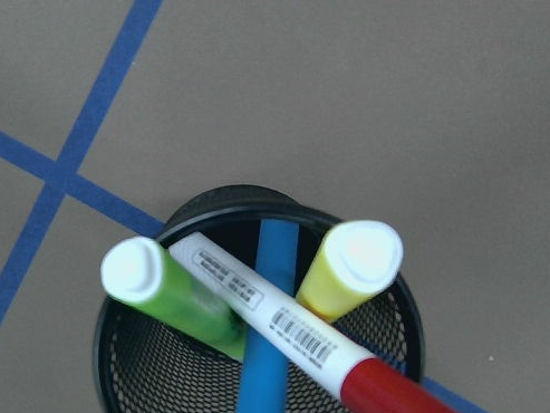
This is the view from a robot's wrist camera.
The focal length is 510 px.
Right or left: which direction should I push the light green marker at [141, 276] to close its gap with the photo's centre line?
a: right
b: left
a
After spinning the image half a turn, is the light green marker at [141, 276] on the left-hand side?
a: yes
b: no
b
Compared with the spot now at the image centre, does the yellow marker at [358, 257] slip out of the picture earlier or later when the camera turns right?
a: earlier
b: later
b
